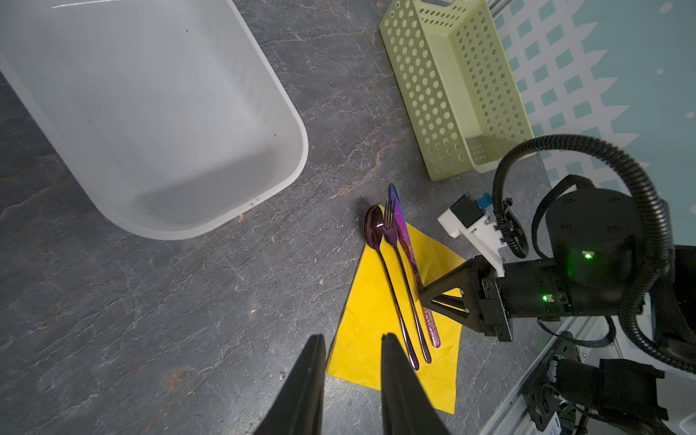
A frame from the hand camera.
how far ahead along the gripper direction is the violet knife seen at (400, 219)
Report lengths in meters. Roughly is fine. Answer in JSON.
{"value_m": 0.24}
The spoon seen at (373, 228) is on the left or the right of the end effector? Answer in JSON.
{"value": "right"}
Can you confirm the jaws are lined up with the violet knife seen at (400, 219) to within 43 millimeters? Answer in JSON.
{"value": false}
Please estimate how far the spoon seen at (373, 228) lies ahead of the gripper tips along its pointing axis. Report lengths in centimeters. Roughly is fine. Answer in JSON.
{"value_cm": 21}
